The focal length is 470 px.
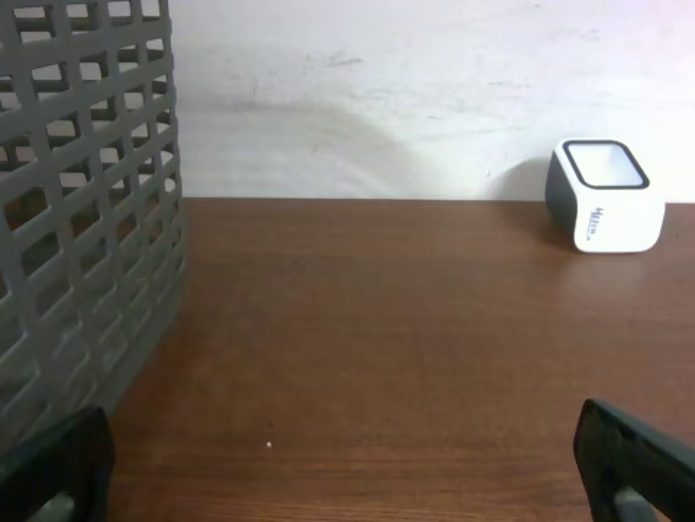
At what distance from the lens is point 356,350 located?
1.232 ft

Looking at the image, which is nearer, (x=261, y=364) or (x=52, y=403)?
(x=52, y=403)

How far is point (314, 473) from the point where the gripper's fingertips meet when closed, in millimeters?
208

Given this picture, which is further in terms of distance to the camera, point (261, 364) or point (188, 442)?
point (261, 364)

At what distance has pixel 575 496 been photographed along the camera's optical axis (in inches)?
10.47

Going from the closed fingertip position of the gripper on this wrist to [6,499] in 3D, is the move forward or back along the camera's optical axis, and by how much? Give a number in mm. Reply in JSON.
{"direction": "back", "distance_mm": 30}

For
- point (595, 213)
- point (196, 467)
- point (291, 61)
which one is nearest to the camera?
point (196, 467)

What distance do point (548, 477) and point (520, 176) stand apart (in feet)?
1.385

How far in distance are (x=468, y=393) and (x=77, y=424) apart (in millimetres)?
293

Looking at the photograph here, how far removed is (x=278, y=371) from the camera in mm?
355

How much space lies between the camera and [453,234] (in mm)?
546

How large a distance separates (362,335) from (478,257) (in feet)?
0.589

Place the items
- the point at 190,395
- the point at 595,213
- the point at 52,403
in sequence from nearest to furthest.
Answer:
the point at 52,403
the point at 190,395
the point at 595,213

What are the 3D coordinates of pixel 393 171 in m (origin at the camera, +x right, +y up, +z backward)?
(0.060, 0.117, -0.619)

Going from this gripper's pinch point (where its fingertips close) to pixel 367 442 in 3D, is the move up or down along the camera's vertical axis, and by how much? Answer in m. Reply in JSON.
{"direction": "down", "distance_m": 0.082}

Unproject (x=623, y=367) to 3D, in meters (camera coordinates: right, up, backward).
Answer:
(0.211, -0.081, -0.355)

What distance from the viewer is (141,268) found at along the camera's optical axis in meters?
0.313

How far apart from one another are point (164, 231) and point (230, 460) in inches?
6.52

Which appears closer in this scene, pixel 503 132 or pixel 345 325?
pixel 345 325

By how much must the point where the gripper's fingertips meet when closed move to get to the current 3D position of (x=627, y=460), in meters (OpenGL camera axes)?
(0.047, 0.001, 0.018)

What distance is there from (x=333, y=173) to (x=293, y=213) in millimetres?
82

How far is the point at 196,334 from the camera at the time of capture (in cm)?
39.3

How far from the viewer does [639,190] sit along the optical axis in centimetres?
47.8

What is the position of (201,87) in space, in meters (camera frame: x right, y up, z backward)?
(-0.182, 0.216, -0.587)

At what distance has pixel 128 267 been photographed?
297 mm

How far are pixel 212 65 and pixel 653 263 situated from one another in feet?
1.797

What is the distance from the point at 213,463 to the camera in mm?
287
